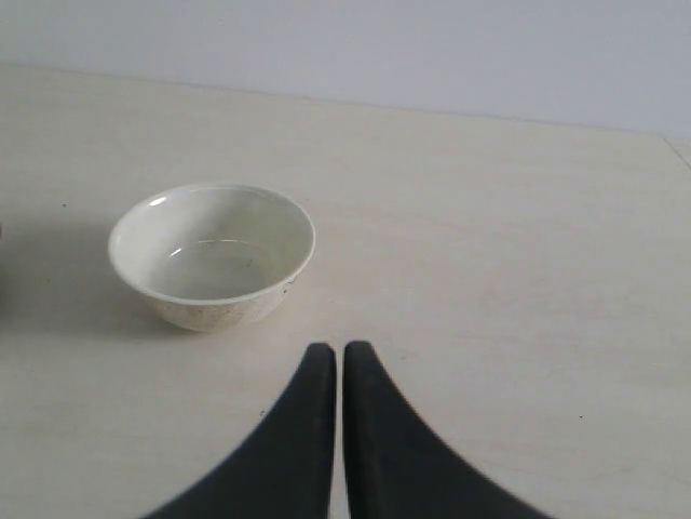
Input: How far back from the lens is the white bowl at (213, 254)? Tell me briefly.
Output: From where the picture was taken, the white bowl at (213, 254) is about 39.9 centimetres away.
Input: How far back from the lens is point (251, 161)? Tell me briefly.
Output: From where the picture was taken, point (251, 161) is about 53.7 centimetres away.
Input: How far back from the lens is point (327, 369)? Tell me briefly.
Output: From where the picture was taken, point (327, 369) is about 10.2 centimetres away.
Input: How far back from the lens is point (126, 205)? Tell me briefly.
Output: From where the picture was taken, point (126, 205) is about 45.4 centimetres away.
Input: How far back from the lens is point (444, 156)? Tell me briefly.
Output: From where the picture was taken, point (444, 156) is about 58.7 centimetres away.
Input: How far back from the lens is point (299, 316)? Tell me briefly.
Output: From where the picture was taken, point (299, 316) is about 36.8 centimetres away.
